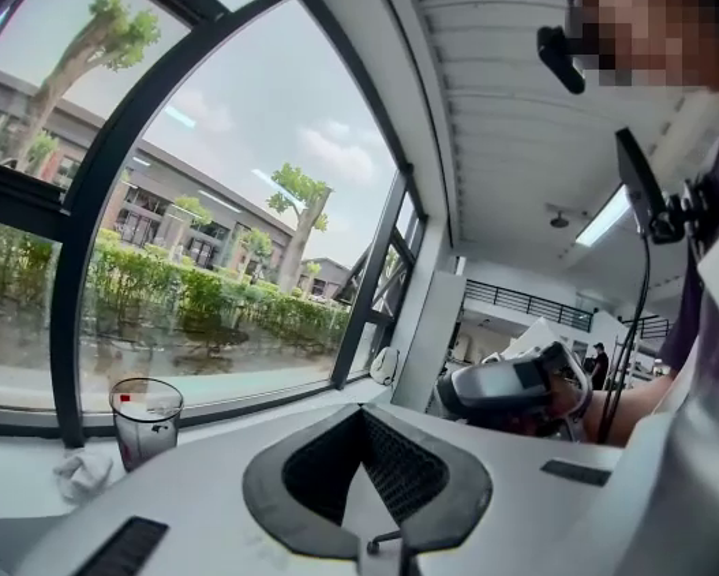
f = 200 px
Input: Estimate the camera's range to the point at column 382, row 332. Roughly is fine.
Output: Close to 207 cm.
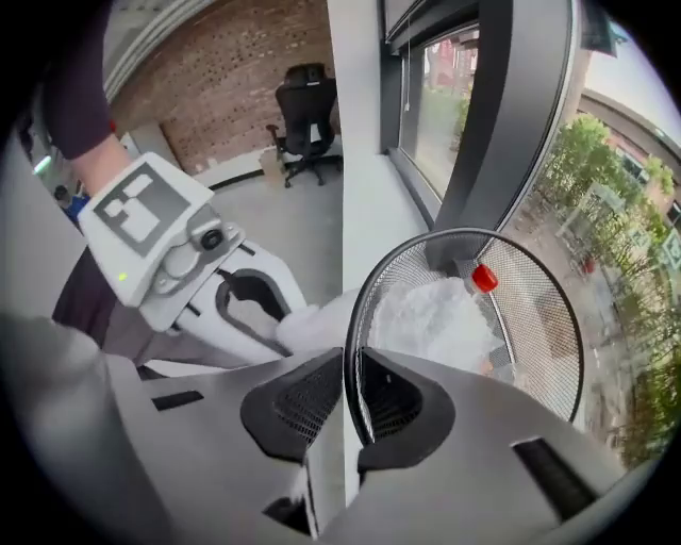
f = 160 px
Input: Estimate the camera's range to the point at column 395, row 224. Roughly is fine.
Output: Close to 52 cm.
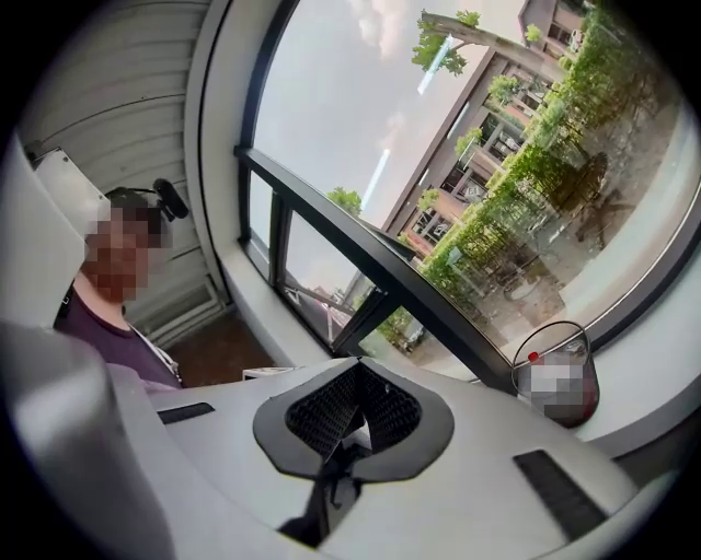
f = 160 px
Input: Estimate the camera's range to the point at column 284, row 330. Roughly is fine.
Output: Close to 110 cm.
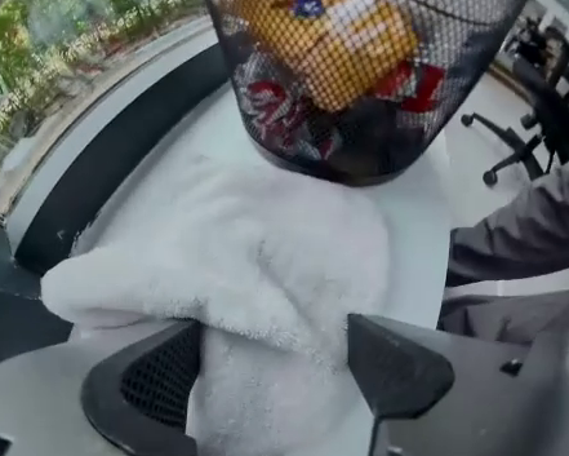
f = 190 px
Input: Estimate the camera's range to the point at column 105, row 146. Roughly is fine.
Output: Close to 13 cm.
